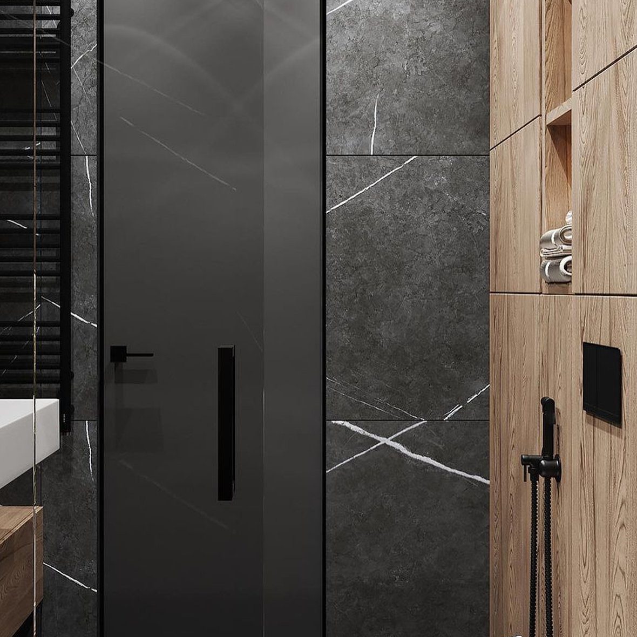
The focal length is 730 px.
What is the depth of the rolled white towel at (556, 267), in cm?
170.3
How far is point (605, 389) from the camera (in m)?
1.43
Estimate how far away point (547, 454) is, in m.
1.72
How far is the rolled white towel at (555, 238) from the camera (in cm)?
169.0
